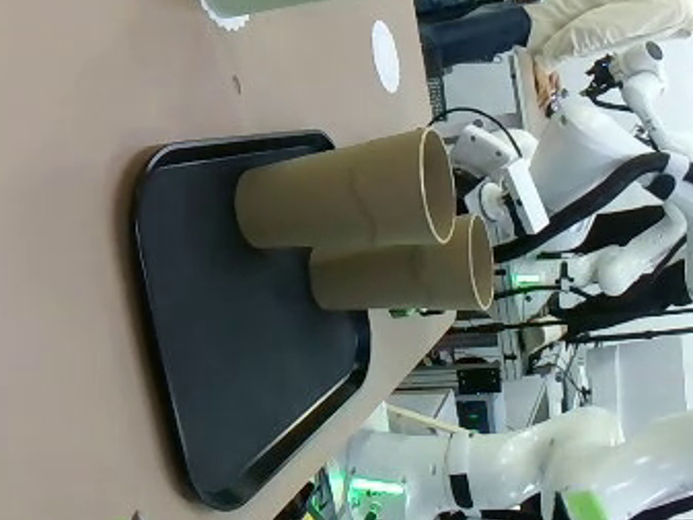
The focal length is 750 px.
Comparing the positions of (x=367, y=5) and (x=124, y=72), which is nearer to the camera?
(x=124, y=72)

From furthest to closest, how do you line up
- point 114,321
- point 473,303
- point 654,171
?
point 654,171 → point 473,303 → point 114,321

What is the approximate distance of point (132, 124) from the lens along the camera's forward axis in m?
0.473

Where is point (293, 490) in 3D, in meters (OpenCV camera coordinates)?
(-0.047, 0.197, 0.619)

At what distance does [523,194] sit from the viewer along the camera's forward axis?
74.8cm

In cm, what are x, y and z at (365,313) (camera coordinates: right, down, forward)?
(1.9, 5.6, 78.2)

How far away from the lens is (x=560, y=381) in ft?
8.887

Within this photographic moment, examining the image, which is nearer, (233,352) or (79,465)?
(79,465)

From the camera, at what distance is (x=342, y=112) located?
2.644 ft

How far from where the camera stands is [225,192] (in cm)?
56.9

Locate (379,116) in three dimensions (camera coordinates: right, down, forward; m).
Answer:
(0.040, -0.177, 0.906)

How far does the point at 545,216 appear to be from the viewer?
780 mm

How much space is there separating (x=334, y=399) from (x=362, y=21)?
466 mm

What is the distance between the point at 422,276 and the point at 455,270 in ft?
0.098

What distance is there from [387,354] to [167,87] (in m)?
0.453

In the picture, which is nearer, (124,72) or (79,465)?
(79,465)

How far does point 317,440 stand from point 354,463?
40.4cm

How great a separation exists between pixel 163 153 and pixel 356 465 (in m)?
0.694

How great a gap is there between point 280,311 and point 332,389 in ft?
0.395

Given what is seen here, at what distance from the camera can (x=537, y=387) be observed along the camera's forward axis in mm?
2850

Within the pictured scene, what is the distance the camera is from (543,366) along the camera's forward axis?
282.6 cm

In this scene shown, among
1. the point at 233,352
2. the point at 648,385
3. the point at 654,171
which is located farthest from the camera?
the point at 648,385

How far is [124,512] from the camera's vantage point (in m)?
0.428
